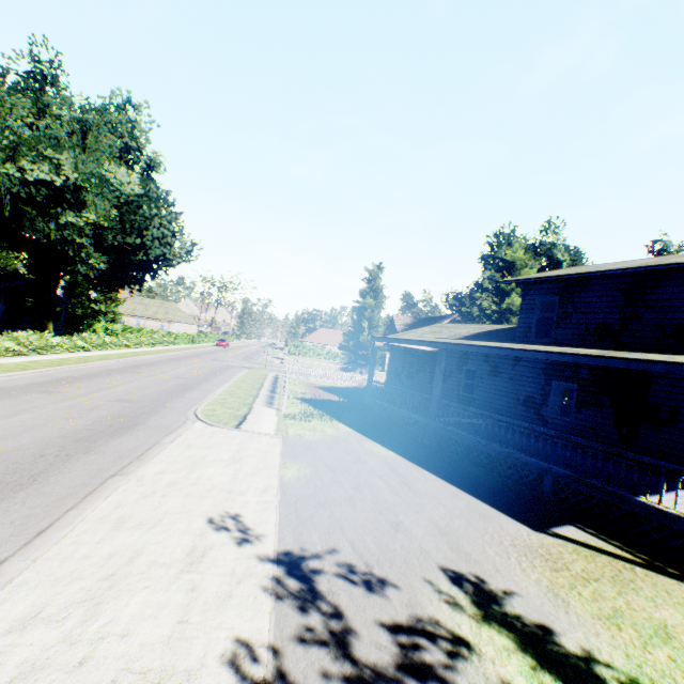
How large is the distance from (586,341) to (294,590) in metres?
14.8

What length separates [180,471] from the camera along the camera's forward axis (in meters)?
8.12

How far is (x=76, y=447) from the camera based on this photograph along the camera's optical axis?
344 inches

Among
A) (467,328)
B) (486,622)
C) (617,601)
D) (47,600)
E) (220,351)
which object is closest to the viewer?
(47,600)

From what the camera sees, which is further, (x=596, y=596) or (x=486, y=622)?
(x=596, y=596)

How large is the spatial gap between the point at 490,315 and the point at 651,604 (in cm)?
3001

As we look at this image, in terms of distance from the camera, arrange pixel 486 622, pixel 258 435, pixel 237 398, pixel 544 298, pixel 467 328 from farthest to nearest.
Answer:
1. pixel 467 328
2. pixel 237 398
3. pixel 544 298
4. pixel 258 435
5. pixel 486 622

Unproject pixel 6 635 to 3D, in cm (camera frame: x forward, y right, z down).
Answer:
(361, -354, 310)

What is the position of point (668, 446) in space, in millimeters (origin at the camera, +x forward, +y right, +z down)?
(11664, 11136, 3554)

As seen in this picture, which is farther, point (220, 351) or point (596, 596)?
point (220, 351)

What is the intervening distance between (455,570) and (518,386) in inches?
495

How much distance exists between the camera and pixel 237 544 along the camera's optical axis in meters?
5.76

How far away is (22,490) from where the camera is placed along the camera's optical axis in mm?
6438

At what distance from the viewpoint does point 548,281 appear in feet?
51.4

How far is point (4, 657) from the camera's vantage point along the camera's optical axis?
3.38 m

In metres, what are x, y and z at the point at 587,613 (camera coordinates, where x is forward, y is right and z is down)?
(5.39, 3.87, 4.29)

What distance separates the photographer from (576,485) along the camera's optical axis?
31.4 feet

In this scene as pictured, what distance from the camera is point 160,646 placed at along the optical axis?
374 cm

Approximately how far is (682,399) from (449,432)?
768 cm

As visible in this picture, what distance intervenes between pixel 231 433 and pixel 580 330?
48.2ft

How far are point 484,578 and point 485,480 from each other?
5631 mm

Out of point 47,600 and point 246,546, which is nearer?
point 47,600

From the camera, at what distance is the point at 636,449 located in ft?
40.7
